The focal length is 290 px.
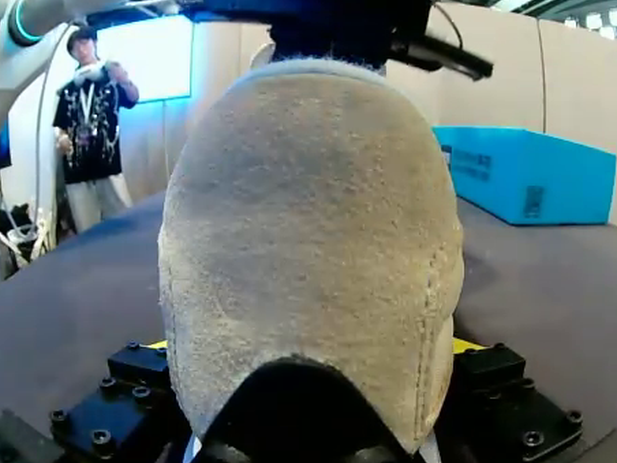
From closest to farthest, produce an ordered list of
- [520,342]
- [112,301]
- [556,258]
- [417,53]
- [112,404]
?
[112,404] < [417,53] < [520,342] < [112,301] < [556,258]

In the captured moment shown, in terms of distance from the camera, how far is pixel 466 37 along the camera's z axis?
53.24 inches

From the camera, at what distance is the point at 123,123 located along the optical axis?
1.724 m

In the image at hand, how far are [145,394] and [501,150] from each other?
0.477m

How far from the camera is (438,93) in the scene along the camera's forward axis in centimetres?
155.4

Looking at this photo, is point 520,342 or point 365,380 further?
point 520,342

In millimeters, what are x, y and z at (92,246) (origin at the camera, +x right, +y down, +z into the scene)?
(-273, 20, 287)

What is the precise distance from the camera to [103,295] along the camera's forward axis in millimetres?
191

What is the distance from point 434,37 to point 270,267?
0.110 meters

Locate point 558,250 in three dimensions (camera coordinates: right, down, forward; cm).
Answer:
(30.4, 2.5, 25.0)

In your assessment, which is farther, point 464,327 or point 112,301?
point 112,301

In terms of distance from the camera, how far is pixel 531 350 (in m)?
0.125

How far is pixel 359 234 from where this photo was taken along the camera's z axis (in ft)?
0.178

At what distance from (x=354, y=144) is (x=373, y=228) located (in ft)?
0.055

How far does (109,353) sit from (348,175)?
173 mm

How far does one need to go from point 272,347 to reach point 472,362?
58mm

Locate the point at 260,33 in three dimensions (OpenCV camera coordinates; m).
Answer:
(-0.338, -1.328, 1.583)

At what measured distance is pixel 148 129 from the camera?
1.800 metres

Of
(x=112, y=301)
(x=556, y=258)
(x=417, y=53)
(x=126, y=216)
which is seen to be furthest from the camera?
(x=126, y=216)

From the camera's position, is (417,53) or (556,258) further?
(556,258)

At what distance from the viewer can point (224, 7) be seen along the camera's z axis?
0.276 ft

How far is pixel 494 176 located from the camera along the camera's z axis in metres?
0.379

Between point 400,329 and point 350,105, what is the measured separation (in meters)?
0.046
